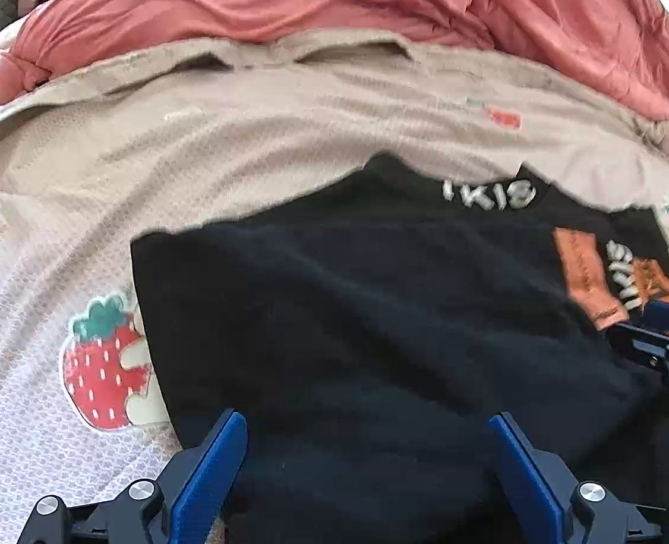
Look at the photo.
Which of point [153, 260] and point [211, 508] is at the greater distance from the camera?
Point [153, 260]
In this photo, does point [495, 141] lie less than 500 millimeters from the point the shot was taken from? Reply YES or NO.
YES
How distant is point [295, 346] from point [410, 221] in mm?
Approximately 96 millimeters
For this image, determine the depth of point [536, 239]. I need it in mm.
Approximately 202 millimeters
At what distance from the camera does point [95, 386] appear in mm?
Approximately 133 millimeters
